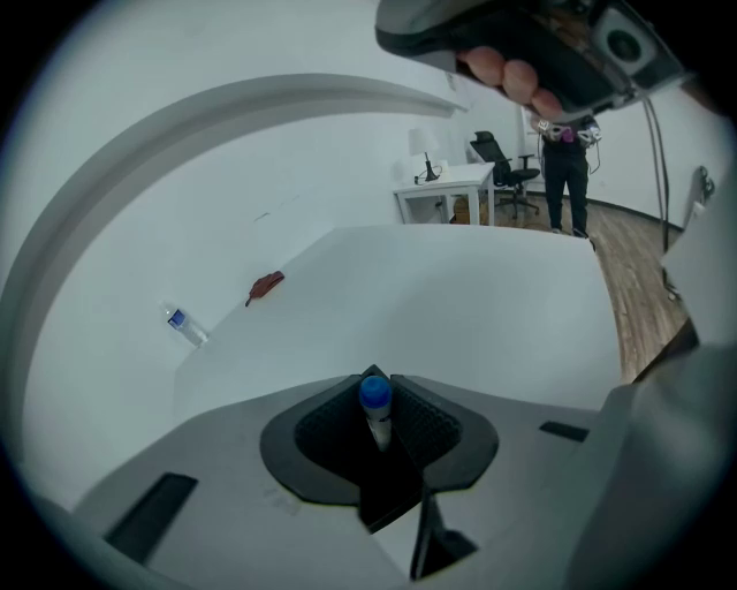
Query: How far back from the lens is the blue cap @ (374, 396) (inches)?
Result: Around 3.4 in.
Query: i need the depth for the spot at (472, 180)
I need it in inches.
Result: The spot at (472, 180) sits about 29.0 in away.
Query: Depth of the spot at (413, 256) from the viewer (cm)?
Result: 41.0 cm.
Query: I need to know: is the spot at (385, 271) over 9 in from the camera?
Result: yep
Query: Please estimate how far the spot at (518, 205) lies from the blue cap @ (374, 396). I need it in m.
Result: The distance is about 3.212 m.
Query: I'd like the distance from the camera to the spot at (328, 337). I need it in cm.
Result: Roughly 31.8 cm from the viewpoint.
